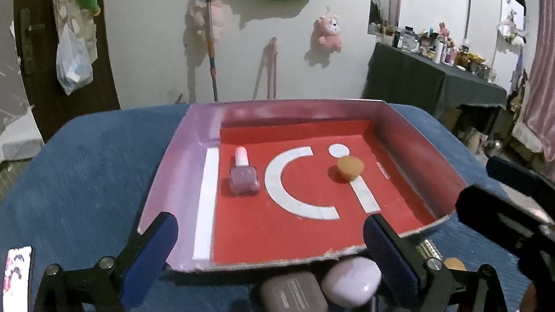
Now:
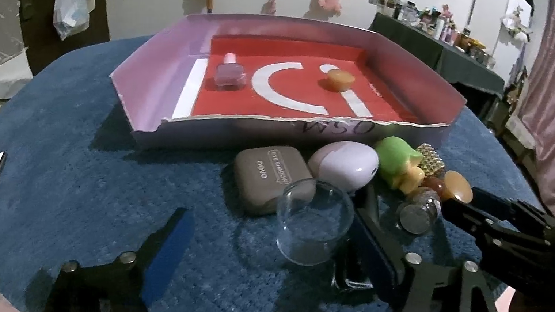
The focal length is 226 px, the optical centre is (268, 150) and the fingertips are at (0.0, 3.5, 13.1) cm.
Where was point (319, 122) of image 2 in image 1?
[331, 257]
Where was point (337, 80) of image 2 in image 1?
[348, 173]
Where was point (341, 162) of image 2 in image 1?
[348, 288]
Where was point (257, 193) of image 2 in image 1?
out of view
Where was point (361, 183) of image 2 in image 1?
[366, 299]
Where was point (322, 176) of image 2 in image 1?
[333, 300]
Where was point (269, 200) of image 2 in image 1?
out of view
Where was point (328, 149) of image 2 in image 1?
[338, 272]
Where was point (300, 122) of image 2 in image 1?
[315, 260]
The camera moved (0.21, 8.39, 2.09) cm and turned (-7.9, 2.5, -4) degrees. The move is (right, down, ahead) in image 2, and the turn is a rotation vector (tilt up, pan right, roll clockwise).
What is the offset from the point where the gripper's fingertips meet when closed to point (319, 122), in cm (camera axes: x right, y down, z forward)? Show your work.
In image 1: (331, 257)
Lens distortion: too large to triangulate
Depth ≈ 15.0 cm
Right of the camera = (x - centre x) × depth / focal length = (319 - 268) × 15.0 / 226 = 3.4 cm
Down from the camera = (y - centre y) × depth / focal length = (122 - 150) × 15.0 / 226 = -1.9 cm
Offset = (right, down, depth) - fingertips = (3.4, -1.9, 15.0) - (0.0, 3.5, 13.1) = (3.4, -5.4, 1.9) cm
Between the fingers? no
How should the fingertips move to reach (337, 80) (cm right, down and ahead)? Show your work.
In image 1: (348, 173)
Lens distortion: too large to triangulate
Depth ≈ 26.4 cm
Right of the camera ≈ 8.6 cm
Down from the camera ≈ -8.8 cm
Offset = (right, down, depth) - fingertips = (8.6, -8.8, 26.4) - (0.0, 3.5, 13.1) = (8.6, -12.3, 13.3) cm
Between the fingers? no
